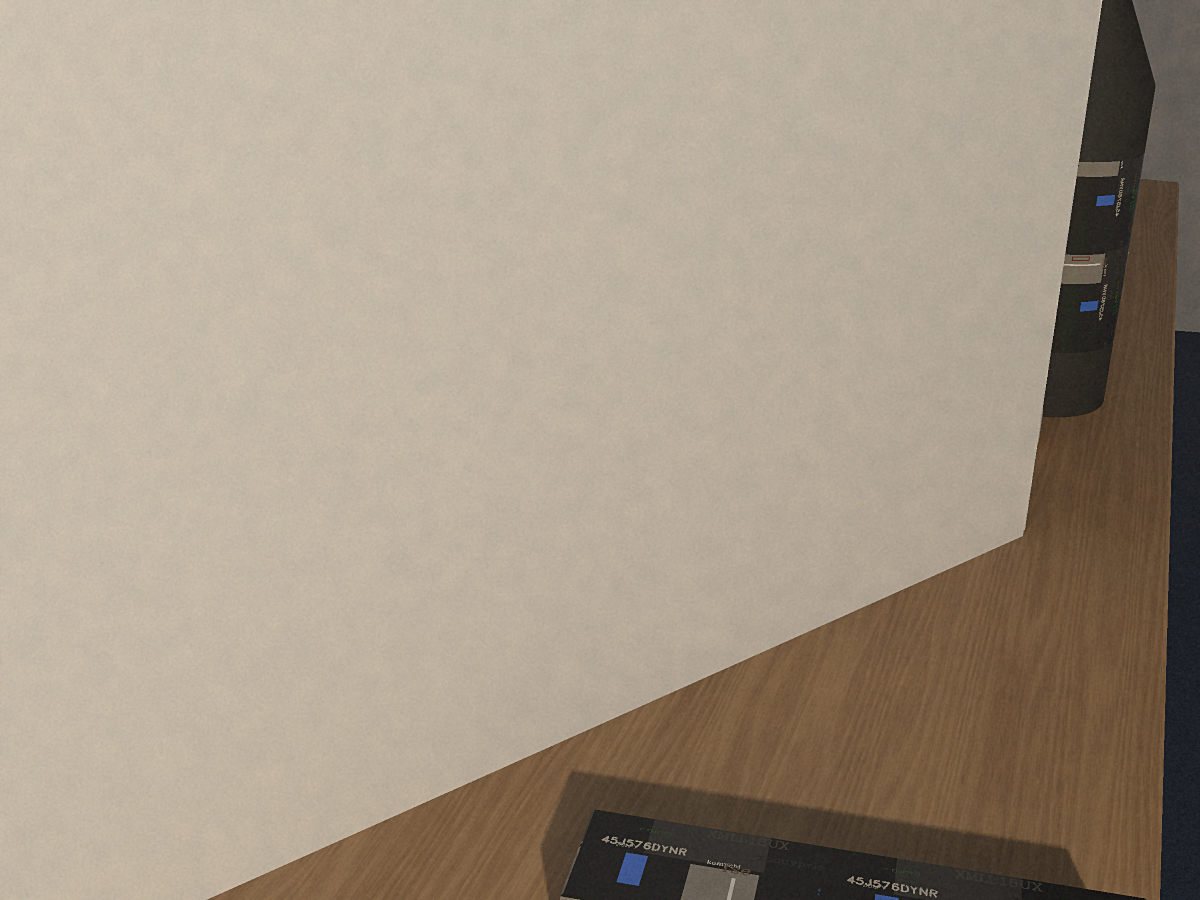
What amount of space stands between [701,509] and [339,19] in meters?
0.246

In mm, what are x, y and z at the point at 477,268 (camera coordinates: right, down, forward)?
(-39, -58, 480)

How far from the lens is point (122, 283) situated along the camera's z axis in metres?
0.409

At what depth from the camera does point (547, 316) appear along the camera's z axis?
0.504 m

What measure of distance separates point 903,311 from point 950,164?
0.062m

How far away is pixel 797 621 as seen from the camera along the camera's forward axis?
2.129 ft

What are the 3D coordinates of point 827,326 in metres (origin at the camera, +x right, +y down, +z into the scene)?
(0.090, -0.049, 0.594)

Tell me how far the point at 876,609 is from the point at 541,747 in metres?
0.181

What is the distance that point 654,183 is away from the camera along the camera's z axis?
513 millimetres

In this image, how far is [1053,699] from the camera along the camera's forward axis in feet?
2.005

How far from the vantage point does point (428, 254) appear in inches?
18.37

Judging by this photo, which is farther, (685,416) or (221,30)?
(685,416)

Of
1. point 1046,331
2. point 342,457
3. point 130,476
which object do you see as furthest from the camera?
point 1046,331

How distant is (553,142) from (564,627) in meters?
0.184

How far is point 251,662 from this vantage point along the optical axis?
0.479 meters

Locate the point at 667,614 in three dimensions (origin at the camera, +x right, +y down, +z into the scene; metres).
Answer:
(0.027, 0.065, 0.595)

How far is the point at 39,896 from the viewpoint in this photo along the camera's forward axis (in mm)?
461

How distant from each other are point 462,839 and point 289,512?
14.2 centimetres

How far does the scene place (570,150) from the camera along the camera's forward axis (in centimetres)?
48.6

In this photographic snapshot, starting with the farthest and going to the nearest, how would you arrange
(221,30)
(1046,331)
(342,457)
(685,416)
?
(1046,331) → (685,416) → (342,457) → (221,30)

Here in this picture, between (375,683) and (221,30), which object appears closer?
(221,30)

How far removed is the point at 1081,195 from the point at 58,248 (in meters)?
0.587
